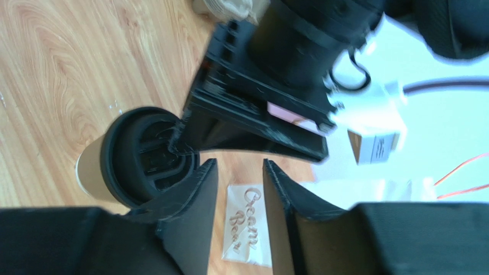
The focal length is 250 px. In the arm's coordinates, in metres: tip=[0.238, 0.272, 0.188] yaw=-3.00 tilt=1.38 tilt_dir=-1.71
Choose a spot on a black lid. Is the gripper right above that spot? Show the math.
Black lid: pixel (141, 169)
Spot straight below the gripper: (164, 178)
Offset right in the picture ≈ -0.019 m
Offset up in the picture ≈ 0.004 m
Picture right, in the arm's axes = (cos(yaw), sin(yaw)) = (cos(-3.00), sin(-3.00)) = (-0.990, -0.141)
Picture up, in the arm's axes = (-sin(yaw), cos(yaw)) = (0.141, -0.990)
Move = offset right * picture right + offset up * picture up = -0.019 * (-0.990, -0.141) + 0.004 * (0.141, -0.990) = (0.019, -0.001) m
Target = tip + move = (0.238, 0.272) + (0.019, -0.001) = (0.257, 0.271) m
Distance to move = sqrt(0.019^2 + (-0.001)^2) = 0.019 m
Lined up (within 0.02 m)? 0.019 < 0.02, so yes
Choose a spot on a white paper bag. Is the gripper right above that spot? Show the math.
White paper bag: pixel (246, 241)
Spot straight below the gripper: (164, 178)
Offset right in the picture ≈ 0.192 m
Offset up in the picture ≈ -0.056 m
Picture right, in the arm's axes = (cos(yaw), sin(yaw)) = (cos(-3.00), sin(-3.00)) = (-0.990, -0.141)
Picture up, in the arm's axes = (-sin(yaw), cos(yaw)) = (0.141, -0.990)
Move = offset right * picture right + offset up * picture up = 0.192 * (-0.990, -0.141) + (-0.056) * (0.141, -0.990) = (-0.198, 0.028) m
Target = tip + move = (0.238, 0.272) + (-0.198, 0.028) = (0.040, 0.300) m
Distance to move = sqrt((-0.198)^2 + 0.028^2) = 0.200 m
Lined up (within 0.02 m)? 0.200 >= 0.02, so no
